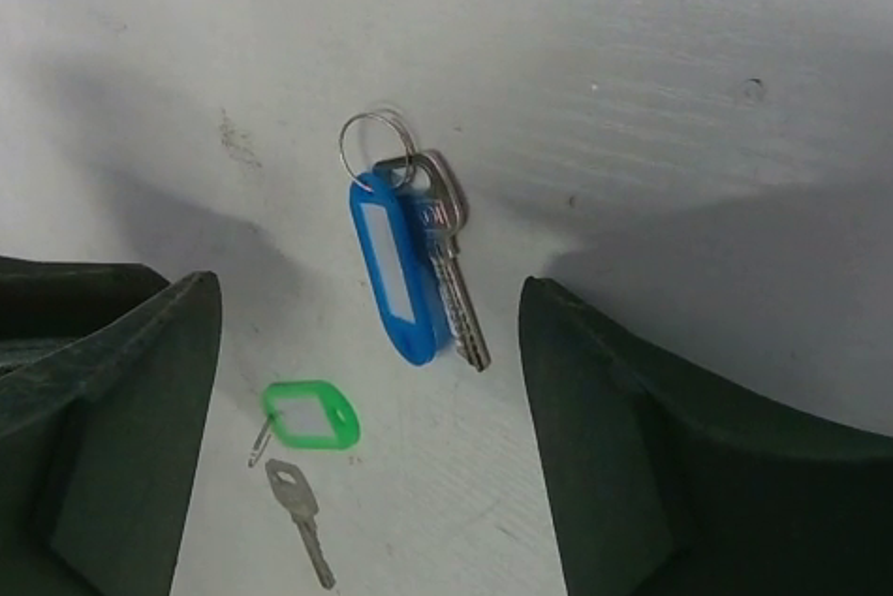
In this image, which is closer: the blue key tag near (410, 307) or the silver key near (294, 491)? The blue key tag.
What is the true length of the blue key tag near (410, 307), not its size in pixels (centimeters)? 4.7 centimeters.
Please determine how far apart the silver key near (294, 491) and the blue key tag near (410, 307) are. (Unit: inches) 5.0 inches.
